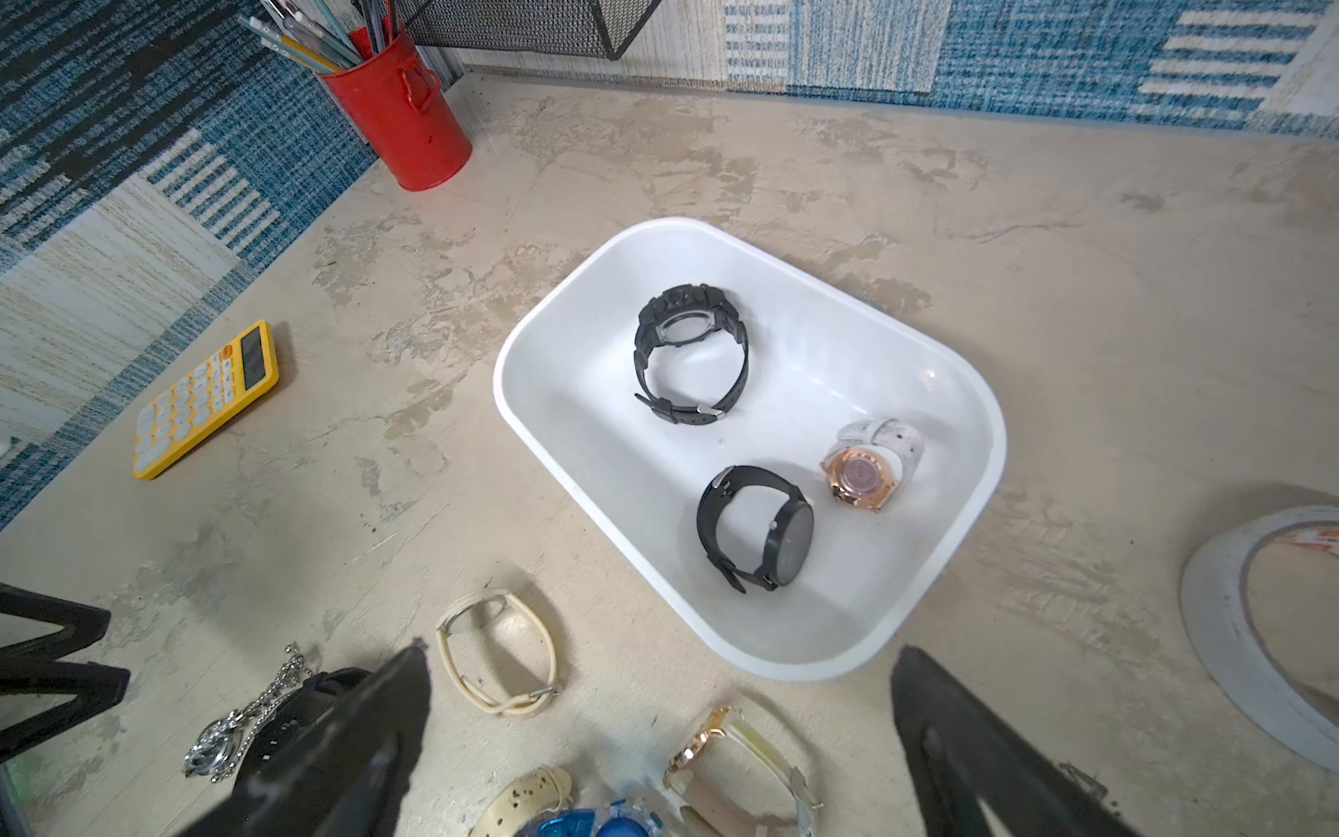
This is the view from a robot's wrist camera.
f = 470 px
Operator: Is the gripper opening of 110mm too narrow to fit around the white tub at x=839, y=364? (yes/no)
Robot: Yes
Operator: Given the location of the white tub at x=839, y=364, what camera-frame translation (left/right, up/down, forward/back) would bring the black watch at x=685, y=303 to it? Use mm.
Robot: Right: 89mm, down: 37mm and back: 18mm
